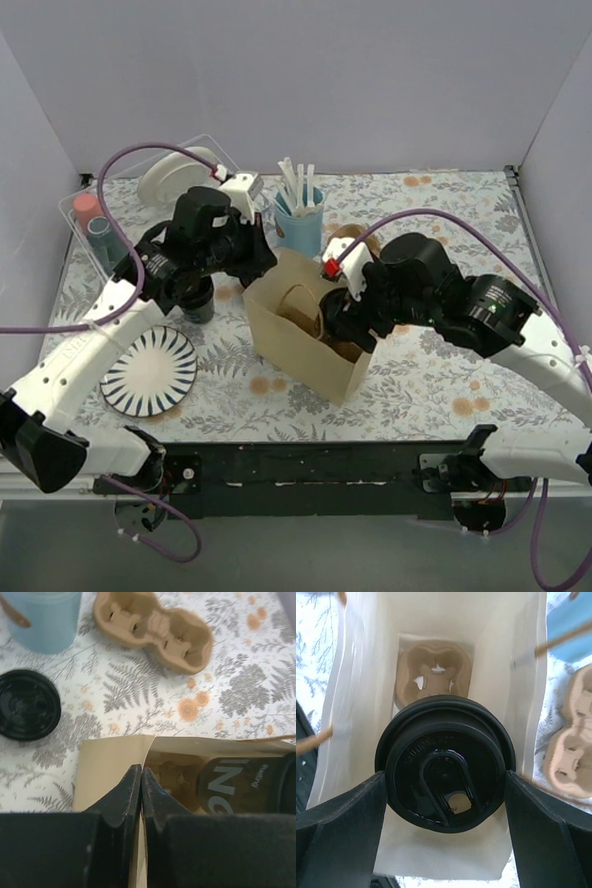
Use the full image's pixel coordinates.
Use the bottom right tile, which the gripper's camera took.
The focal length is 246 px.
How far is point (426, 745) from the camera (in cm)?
13.7
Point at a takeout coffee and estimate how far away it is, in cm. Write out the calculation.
Position in the image: (445, 764)
Edge pixels: (421, 827), (466, 699)
Apparent size = sqrt((466 - 421)^2 + (827 - 699)^2) = 136 px
Real size ≈ 8.0 cm
Depth = focal length * real size / apparent size = 246 * 8.0 / 136 = 14.5 cm
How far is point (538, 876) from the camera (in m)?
0.09
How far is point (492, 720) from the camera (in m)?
0.14
